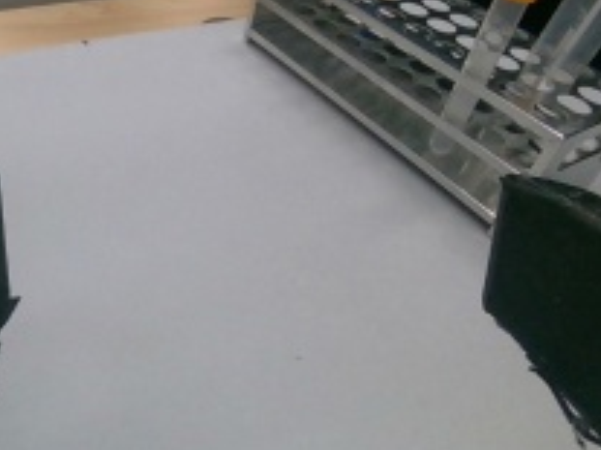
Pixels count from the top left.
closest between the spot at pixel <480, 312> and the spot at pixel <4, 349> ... the spot at pixel <4, 349>
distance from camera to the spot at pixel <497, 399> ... 12 inches
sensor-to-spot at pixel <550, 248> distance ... 4 inches
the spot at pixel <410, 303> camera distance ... 13 inches
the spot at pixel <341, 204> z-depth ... 15 inches
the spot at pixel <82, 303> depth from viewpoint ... 11 inches
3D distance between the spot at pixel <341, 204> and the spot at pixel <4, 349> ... 8 inches
